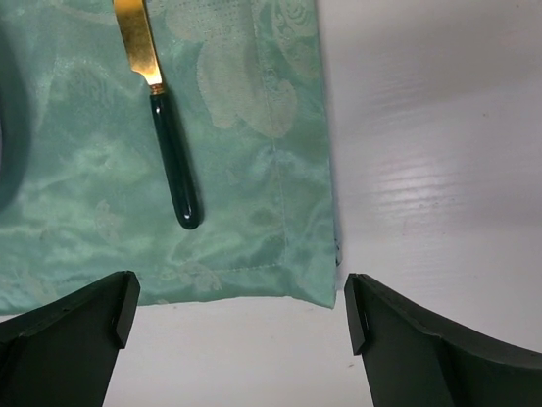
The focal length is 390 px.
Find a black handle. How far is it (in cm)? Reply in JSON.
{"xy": [181, 185], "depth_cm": 22.4}
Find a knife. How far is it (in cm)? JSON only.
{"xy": [133, 28], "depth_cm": 19.1}
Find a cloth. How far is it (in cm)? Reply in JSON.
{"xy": [79, 211], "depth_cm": 24.8}
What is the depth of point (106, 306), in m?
0.127
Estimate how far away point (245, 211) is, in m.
0.233
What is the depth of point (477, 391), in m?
0.066
